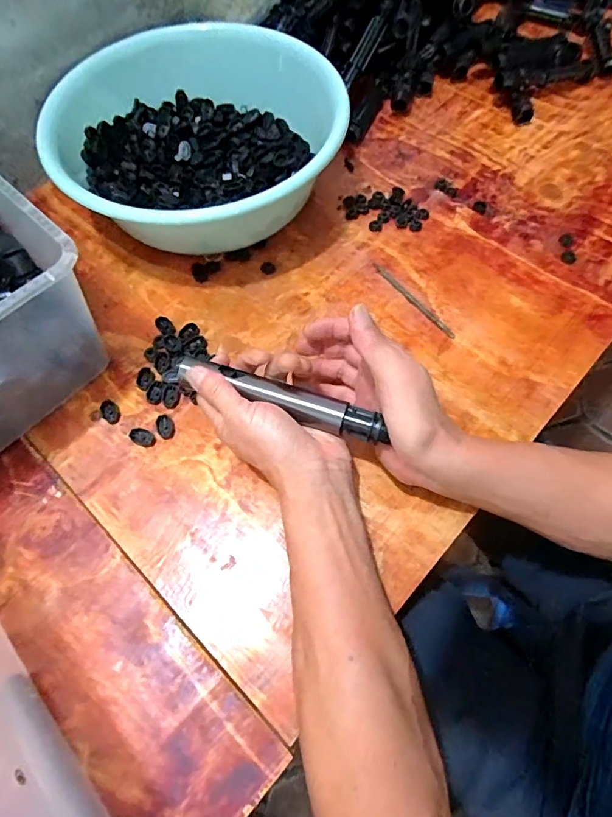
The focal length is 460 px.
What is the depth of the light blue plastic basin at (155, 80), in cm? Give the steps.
Edge pixels: (34, 137), (345, 137)
Actual size ≈ 33.9 cm
Size in the image = 345 - 34 = 311 px
Depth = focal length × actual size / size in the image = 460 × 33.9 / 311 = 50.1 cm
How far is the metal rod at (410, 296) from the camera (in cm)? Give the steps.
Edge pixels: (374, 264), (454, 337)
Actual size ≈ 11.1 cm
Size in the image = √((454 - 374)² + (337 - 264)²) = 108 px
Depth = focal length × actual size / size in the image = 460 × 11.1 / 108 = 47.3 cm
